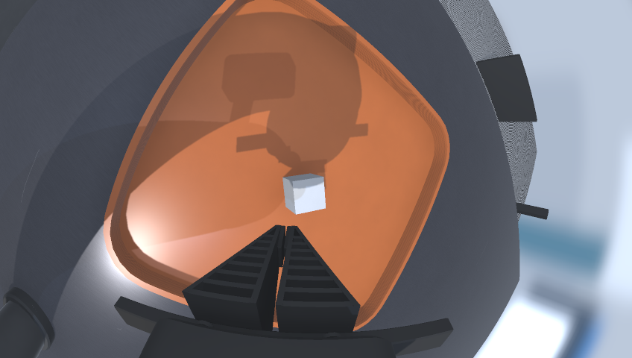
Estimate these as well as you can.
Q: Estimate the distance that separates the cube near 304,193 and the surface at 411,51. Measure in metres. Format: JSON
A: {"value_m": 0.245}
Q: Estimate the distance that separates the tray near 266,129 and the surface at 258,224. Measure in metres. Format: JSON
A: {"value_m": 0.087}
Q: Estimate the distance that separates the surface at 144,59 and the surface at 446,82. Measure in metres. Format: JSON
A: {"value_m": 0.393}
Q: Estimate the distance that separates the surface at 331,39 and the surface at 289,80. Measure in metres. Format: JSON
A: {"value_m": 0.069}
Q: Depth reading at the cube near 304,193 (metres)? Format: JSON
A: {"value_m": 0.188}
Q: Compute the depth of the tray near 266,129 in camera coordinates. Measure in metres. Format: JSON
A: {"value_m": 0.196}
